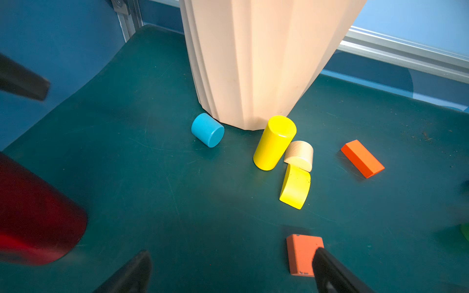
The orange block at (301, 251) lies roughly 79 millimeters from the fingertips.
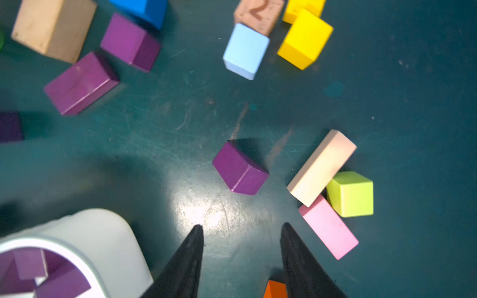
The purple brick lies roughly 65 millimeters from the fingertips.
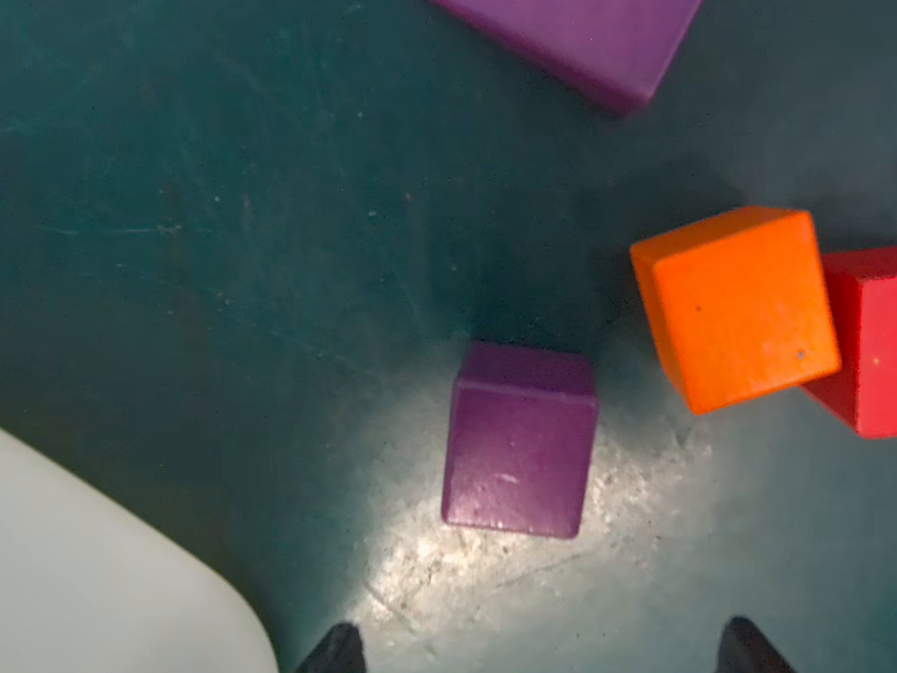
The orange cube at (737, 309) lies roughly 69 millimeters from the fingertips.
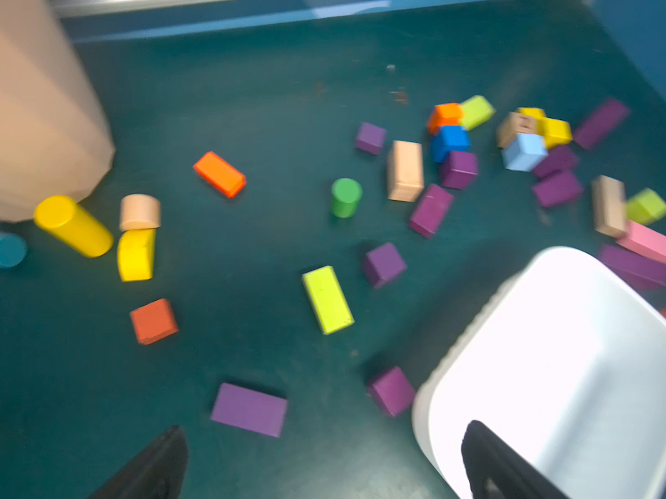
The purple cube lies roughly 168 millimeters from the fingertips.
